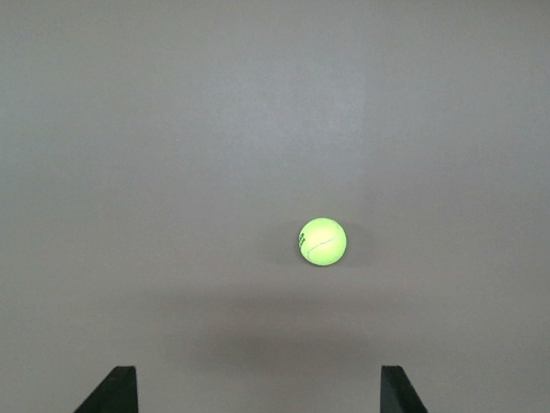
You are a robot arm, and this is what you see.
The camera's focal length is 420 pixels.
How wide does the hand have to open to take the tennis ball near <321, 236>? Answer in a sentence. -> To fit around the tennis ball near <321, 236>, the fingers should spread 6.6 cm.
